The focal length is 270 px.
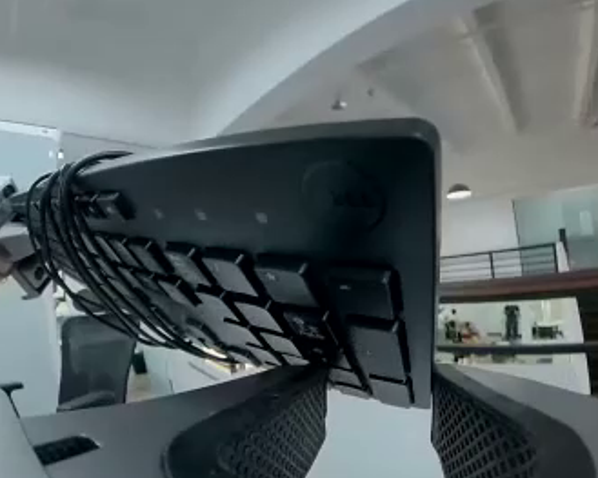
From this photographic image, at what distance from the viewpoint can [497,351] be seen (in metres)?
0.665

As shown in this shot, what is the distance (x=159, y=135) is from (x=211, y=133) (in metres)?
0.741

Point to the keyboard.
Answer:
(288, 240)

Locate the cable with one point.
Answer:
[88, 255]

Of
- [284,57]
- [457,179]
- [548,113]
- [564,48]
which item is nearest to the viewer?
[284,57]

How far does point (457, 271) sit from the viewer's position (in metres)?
5.599

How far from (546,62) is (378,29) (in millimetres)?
3523

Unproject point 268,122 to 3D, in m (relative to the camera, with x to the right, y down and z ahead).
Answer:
(-0.231, -0.771, 1.793)

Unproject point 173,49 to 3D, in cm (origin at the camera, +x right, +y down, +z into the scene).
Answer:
(-130.2, -175.4, 233.9)

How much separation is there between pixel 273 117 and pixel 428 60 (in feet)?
8.063

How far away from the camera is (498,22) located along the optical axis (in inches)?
75.83

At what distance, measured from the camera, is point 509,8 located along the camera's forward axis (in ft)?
5.587

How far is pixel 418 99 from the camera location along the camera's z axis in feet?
11.678

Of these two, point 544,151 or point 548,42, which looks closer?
point 548,42

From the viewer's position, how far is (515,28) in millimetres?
1947

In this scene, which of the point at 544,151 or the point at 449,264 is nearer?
the point at 544,151

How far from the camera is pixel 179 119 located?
8.273ft

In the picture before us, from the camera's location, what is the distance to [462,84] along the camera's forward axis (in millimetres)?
3102

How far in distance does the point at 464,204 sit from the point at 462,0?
5.649 m
